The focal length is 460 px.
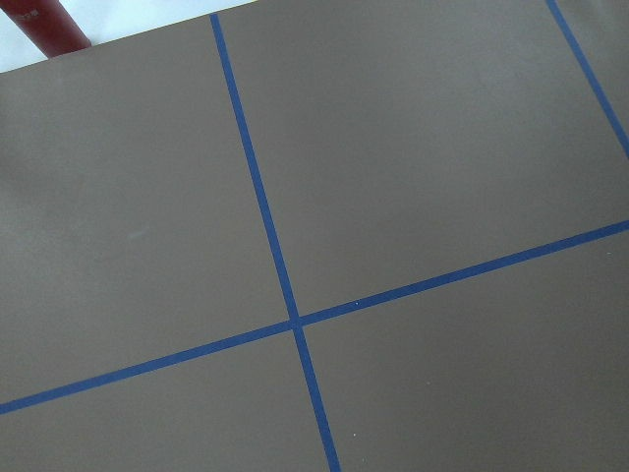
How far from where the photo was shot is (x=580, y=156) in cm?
49.8

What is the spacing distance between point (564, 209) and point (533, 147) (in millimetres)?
77

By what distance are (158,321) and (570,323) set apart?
1.373 feet

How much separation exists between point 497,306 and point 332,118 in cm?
27.1

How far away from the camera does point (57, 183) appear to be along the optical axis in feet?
1.71

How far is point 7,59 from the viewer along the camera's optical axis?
64.5 cm

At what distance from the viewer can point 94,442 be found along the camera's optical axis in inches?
17.71

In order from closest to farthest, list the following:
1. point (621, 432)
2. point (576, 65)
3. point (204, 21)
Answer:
point (621, 432), point (576, 65), point (204, 21)

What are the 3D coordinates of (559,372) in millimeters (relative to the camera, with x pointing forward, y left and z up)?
(445, -239, -130)

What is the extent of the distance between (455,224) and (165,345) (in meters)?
0.33

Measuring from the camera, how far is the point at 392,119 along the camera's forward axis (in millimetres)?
521

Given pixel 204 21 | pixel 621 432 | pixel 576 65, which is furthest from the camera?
pixel 204 21

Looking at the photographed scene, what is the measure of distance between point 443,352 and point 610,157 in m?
0.28

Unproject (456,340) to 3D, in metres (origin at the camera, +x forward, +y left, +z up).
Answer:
(0.457, -0.141, -0.102)

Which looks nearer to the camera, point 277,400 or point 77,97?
point 277,400

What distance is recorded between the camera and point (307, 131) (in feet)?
1.72

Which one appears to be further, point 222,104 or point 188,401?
point 222,104

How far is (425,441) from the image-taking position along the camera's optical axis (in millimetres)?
436

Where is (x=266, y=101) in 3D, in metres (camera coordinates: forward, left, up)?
(0.535, 0.056, 0.160)

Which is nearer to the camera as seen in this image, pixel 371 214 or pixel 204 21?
pixel 371 214

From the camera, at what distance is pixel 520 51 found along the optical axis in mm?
535

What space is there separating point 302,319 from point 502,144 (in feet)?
0.96

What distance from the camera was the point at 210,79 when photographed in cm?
54.6
